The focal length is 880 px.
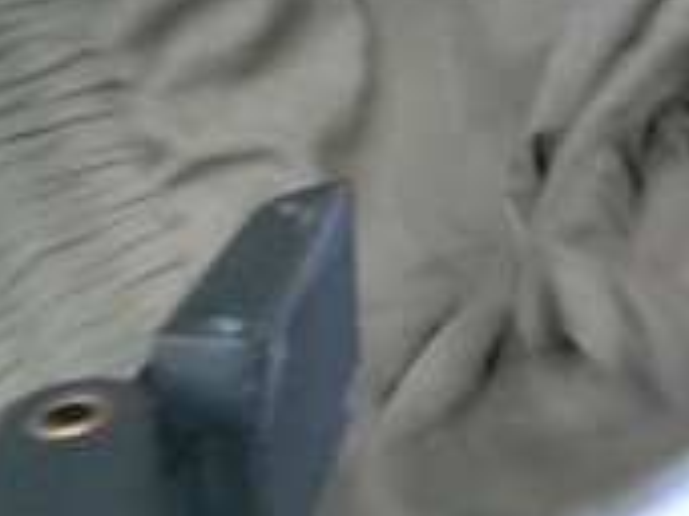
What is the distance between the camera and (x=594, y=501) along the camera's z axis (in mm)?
192

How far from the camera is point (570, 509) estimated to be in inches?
7.59

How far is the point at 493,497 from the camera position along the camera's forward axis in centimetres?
19.5

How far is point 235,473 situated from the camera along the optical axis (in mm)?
74
